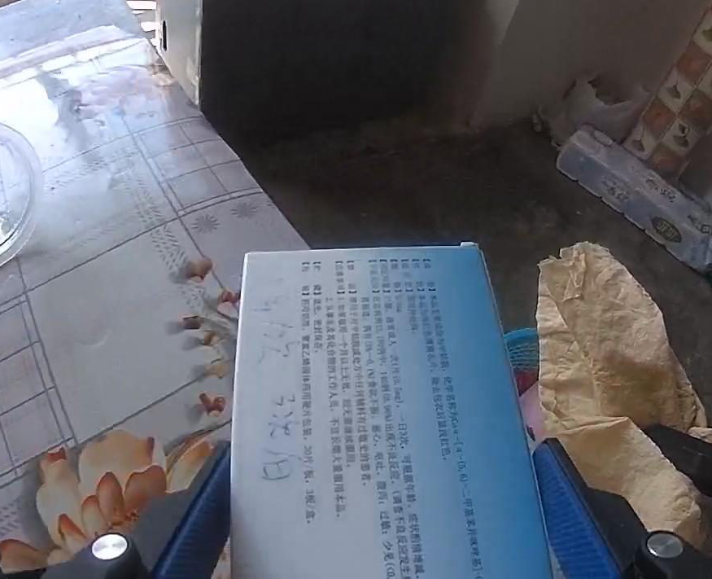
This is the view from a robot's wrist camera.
### Compute the depth of the tissue pack located at x=631, y=187 in camera coordinates. (in centimetres) Format: JSON
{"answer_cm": 110.7}

### What depth does the camera see the dark cabinet located at x=321, y=41 at (centimetres)? Format: JSON
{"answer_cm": 92.2}

### hey which is further back, the point at x=72, y=38 or the floral table located at x=102, y=260
Format: JSON
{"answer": "point at x=72, y=38"}

### Work out how far the floral table located at x=102, y=260 is from the point at x=72, y=38. (in centimetres) Format: JSON
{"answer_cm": 37.0}

